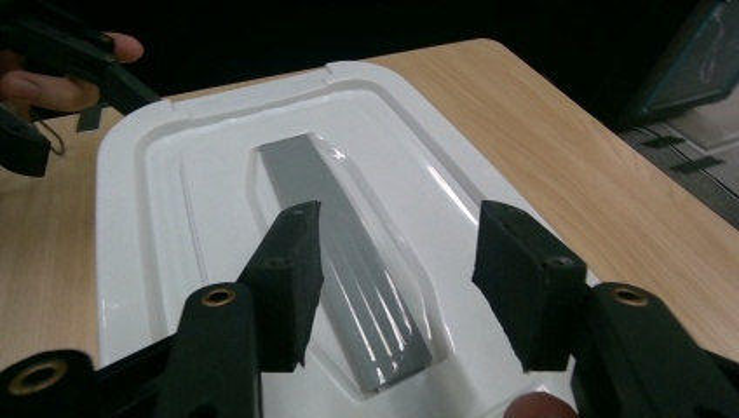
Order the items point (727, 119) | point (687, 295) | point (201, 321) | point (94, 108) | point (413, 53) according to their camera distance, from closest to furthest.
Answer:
point (201, 321) → point (687, 295) → point (94, 108) → point (413, 53) → point (727, 119)

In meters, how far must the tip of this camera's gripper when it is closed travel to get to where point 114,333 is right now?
0.098

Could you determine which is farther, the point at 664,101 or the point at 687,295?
the point at 664,101

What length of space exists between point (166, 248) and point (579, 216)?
0.325 metres

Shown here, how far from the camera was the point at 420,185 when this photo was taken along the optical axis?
0.189m

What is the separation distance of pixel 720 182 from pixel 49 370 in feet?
5.838

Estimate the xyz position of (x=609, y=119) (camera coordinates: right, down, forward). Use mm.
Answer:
(843, -313, 1317)

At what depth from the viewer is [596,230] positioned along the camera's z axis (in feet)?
1.072

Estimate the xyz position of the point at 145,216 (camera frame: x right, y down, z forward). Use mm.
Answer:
(-97, 4, 165)

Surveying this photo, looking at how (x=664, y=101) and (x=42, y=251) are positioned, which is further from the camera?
(x=664, y=101)

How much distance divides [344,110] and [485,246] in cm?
15.0

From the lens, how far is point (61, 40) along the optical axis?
8.47 inches

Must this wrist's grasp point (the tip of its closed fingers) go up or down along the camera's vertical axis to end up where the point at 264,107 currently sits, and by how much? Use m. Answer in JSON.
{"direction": "up", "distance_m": 0.064}

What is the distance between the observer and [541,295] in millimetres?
71

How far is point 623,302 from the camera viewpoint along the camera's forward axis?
2.56 inches

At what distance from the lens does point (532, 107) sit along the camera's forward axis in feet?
1.443

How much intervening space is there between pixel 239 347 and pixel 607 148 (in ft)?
1.457

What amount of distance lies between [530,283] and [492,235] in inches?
0.69

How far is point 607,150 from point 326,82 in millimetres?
324

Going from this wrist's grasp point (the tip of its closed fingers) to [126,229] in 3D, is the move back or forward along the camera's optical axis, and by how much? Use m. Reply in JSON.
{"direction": "forward", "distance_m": 0.042}

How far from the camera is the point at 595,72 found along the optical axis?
4.059 ft

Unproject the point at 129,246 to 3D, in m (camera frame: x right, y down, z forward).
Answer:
(-0.094, 0.015, 0.149)

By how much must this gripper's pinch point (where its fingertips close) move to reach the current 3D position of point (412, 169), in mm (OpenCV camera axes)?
(14, -26, 82)

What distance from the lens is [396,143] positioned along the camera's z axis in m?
0.205

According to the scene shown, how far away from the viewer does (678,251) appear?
316mm

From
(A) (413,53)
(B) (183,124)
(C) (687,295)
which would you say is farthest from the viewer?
(A) (413,53)

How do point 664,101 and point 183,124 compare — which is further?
point 664,101
